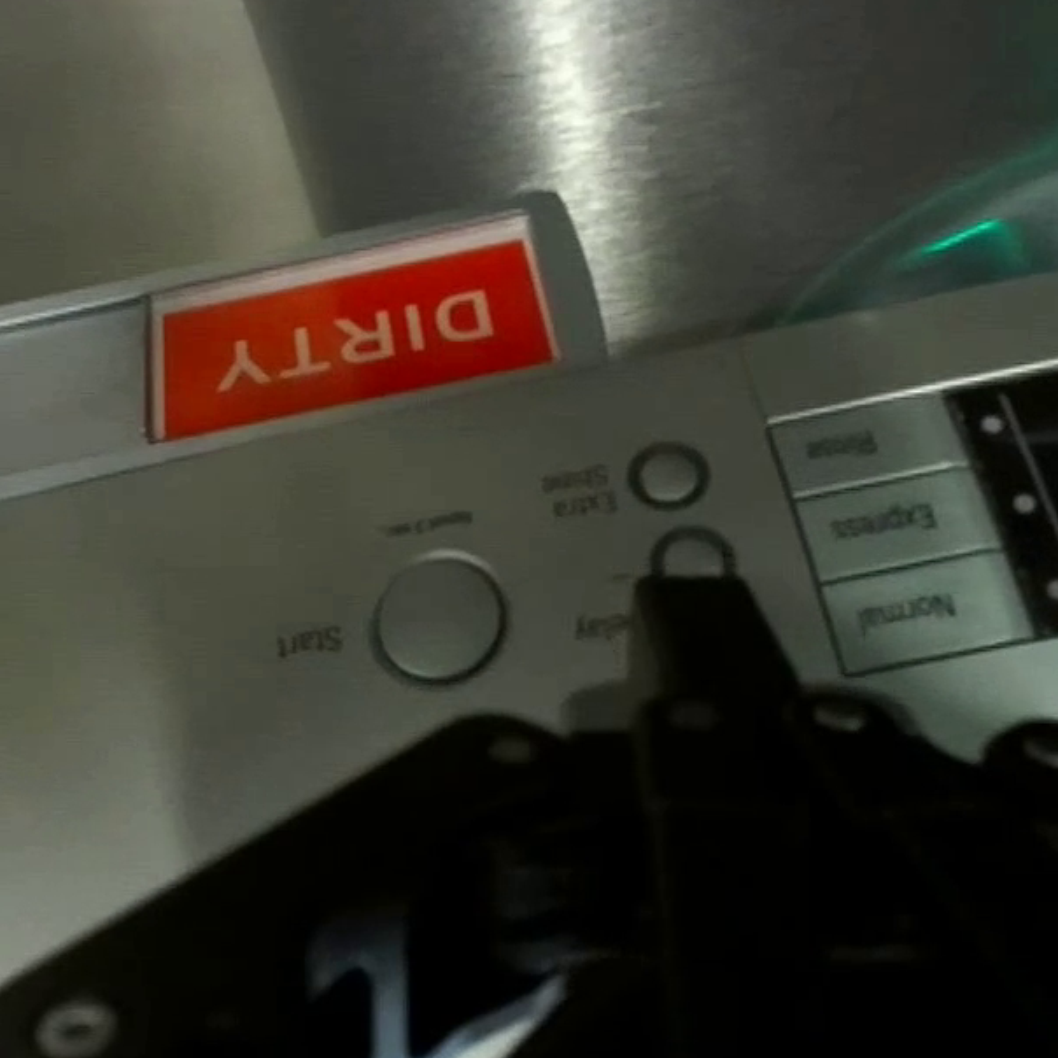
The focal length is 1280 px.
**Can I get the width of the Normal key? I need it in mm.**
14mm

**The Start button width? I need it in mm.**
21mm

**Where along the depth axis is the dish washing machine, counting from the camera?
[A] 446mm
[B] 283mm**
B

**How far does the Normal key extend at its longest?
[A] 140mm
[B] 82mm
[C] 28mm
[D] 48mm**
C

